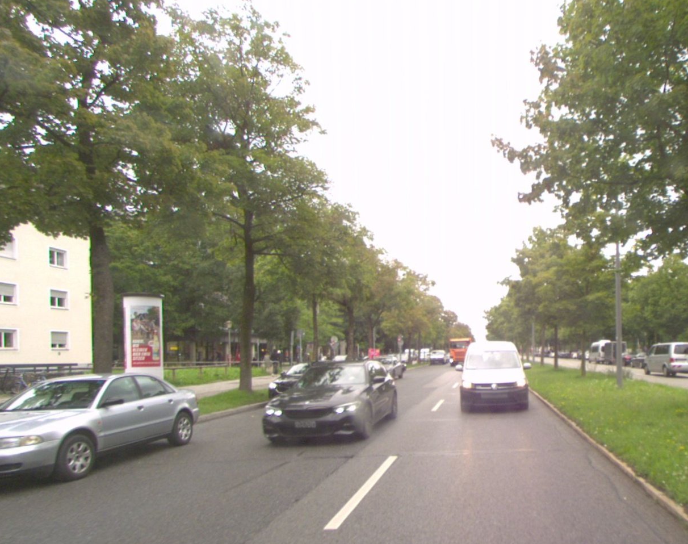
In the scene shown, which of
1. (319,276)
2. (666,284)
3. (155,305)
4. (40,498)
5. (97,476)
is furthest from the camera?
(666,284)

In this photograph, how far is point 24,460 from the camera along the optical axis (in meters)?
7.28

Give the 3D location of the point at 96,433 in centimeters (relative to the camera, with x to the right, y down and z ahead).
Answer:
(-335, 236, 829)

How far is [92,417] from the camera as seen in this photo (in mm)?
8468

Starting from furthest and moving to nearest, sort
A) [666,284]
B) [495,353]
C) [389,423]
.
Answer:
[666,284]
[495,353]
[389,423]

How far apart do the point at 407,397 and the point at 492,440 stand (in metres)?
10.0

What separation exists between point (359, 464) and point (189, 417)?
418cm

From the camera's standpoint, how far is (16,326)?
39395 millimetres

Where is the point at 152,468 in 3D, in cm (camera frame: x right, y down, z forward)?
(-295, 321, 908)

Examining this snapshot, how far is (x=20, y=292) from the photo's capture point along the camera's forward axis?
40137 millimetres

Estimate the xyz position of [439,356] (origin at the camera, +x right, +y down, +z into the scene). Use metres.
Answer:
(12.82, 11.00, 66.45)

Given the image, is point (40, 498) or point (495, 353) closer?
point (40, 498)

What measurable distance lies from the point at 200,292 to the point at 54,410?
142 ft

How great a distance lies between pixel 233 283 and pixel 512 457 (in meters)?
48.5

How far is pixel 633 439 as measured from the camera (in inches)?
262

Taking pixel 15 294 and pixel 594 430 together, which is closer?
pixel 594 430

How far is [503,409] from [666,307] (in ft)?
153

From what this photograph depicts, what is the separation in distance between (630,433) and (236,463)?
642 centimetres

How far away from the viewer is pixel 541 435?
29.5 feet

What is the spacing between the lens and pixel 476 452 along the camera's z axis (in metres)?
7.90

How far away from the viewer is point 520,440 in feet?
28.3

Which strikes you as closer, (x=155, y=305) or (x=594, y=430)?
(x=594, y=430)

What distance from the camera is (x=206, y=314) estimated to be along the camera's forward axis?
52.4m
